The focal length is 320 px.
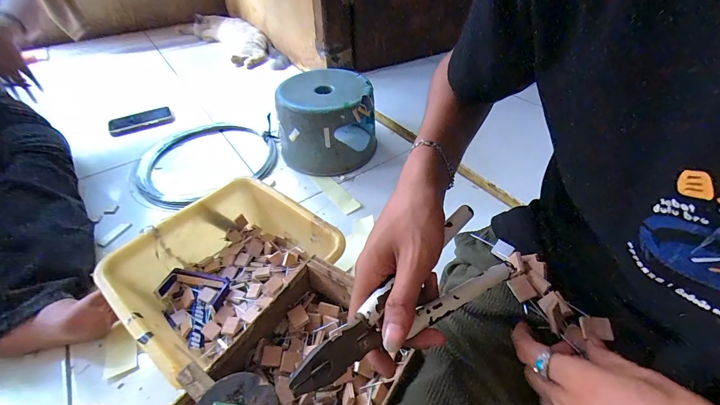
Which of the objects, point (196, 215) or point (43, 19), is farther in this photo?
point (43, 19)

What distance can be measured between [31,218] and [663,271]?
802mm

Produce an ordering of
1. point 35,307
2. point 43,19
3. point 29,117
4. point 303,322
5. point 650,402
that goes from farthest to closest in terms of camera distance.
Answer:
point 43,19
point 29,117
point 35,307
point 303,322
point 650,402

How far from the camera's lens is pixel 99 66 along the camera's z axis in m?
1.17

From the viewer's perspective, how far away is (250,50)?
1.18 meters

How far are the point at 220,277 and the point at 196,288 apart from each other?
4.1 cm

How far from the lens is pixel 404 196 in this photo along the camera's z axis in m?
0.26

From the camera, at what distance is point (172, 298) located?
1.682 feet

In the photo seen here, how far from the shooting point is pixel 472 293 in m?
0.28

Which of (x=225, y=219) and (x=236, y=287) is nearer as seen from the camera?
(x=236, y=287)

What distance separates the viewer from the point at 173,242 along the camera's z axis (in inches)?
20.41

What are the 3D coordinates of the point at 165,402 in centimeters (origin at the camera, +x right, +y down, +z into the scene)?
(-26.2, 26.9, 43.2)

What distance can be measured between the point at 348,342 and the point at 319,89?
62.8 cm

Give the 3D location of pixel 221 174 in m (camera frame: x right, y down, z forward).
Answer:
(-0.616, -0.123, 1.424)

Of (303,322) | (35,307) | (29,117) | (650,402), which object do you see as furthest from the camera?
(29,117)

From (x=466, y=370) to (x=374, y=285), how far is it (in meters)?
0.13

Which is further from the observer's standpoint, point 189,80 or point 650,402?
point 189,80

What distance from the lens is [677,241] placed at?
0.19m

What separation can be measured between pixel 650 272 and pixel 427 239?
150 millimetres

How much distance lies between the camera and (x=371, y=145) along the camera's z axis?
78.3 cm

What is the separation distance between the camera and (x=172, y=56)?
3.821 feet

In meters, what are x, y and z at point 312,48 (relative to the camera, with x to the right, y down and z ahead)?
(-0.156, -0.504, 1.048)

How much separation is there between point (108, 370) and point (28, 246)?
243 millimetres
